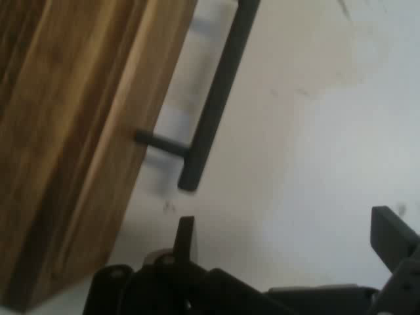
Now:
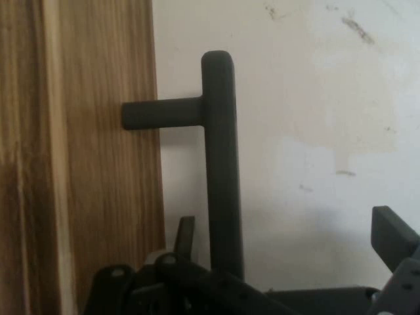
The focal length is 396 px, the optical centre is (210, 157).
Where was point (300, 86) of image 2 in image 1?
[296, 28]
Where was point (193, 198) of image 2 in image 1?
[198, 73]
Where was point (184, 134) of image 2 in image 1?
[209, 28]
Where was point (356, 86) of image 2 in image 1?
[330, 42]
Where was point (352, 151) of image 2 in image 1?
[312, 81]
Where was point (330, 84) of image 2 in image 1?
[315, 34]
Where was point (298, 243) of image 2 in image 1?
[257, 127]
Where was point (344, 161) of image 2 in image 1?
[305, 85]
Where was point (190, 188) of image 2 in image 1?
[199, 66]
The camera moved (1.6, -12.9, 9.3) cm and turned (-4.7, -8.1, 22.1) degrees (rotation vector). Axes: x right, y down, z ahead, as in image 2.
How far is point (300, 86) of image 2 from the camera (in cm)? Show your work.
In image 1: (296, 28)
Lens distortion: small
Corrected for the turn = (296, 28) rotated by (4.7, 8.1, -22.1) degrees = (293, -49)
Parallax in y = -49 - 86 = -135 px
Pixels from centre = -49 - 157 = -206 px
Depth = (focal length × move down - pixels from centre × move ahead) / parallax = (396 × (-12.9) - (-206) × 9.3) / (-135) = (-5108.4 - (-1915.8)) / (-135) = -3192.6 / (-135) = 23.6 cm
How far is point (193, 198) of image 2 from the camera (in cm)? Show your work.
In image 1: (198, 73)
Lens distortion: small
Corrected for the turn = (198, 73) rotated by (4.7, 8.1, -22.1) degrees = (215, 39)
Parallax in y = 39 - 198 = -159 px
Pixels from centre = 39 - 157 = -118 px
Depth = (focal length × move down - pixels from centre × move ahead) / parallax = (396 × (-12.9) - (-118) × 9.3) / (-159) = (-5108.4 - (-1097.4)) / (-159) = -4011 / (-159) = 25.2 cm
